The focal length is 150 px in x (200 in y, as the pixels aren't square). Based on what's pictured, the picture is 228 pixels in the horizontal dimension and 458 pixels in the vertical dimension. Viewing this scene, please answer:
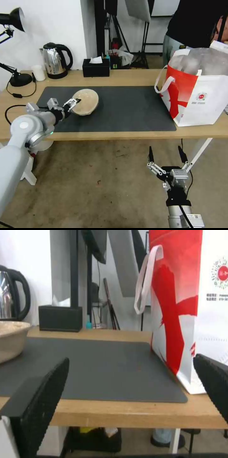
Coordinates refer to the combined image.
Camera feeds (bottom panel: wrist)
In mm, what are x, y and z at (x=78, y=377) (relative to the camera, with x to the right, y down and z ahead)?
(-85, 61, 377)

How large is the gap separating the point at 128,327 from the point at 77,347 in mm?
2891

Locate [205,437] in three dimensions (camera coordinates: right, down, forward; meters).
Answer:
(0.879, 0.676, 1.442)

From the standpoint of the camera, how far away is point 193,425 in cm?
27.0

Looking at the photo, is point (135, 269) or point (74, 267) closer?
point (74, 267)

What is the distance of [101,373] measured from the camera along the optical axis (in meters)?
0.398

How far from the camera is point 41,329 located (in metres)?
0.806

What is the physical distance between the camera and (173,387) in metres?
0.345

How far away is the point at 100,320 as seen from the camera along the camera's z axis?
2.198 metres

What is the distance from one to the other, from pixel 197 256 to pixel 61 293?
0.878 metres

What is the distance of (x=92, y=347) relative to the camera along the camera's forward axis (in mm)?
592

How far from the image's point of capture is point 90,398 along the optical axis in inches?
11.82

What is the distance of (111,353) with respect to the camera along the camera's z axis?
1.772 feet

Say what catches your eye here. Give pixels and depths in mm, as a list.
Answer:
- bag (207, 309): 297 mm

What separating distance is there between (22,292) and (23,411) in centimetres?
97.5

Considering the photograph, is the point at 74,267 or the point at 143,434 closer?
the point at 74,267

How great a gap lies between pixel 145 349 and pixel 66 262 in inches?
30.18
